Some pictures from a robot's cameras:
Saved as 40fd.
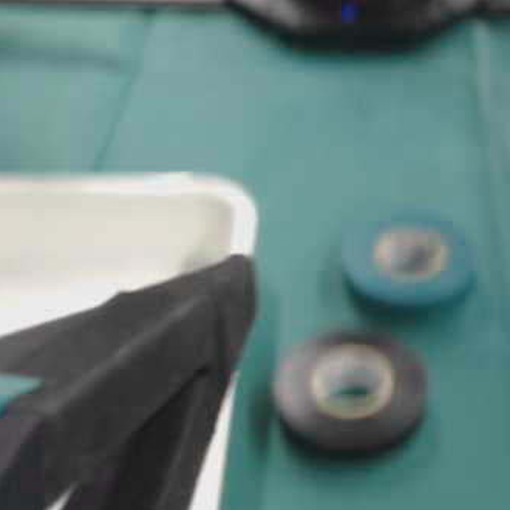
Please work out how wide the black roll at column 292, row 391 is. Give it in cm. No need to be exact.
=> 7 cm
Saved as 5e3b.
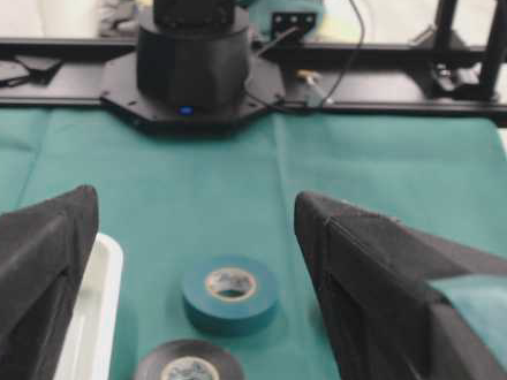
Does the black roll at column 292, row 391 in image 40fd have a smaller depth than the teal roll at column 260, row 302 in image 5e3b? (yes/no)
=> yes
